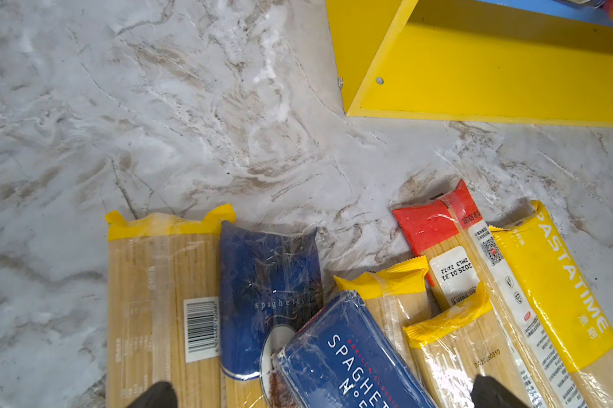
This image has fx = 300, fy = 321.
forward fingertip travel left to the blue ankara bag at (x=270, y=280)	0.125 m.
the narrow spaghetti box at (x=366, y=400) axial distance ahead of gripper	0.063 m.
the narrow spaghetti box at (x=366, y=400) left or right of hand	Right.
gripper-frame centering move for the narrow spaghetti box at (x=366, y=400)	Right 0.027 m / down 0.088 m.
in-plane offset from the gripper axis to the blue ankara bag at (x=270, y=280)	Left 0.040 m / down 0.046 m.
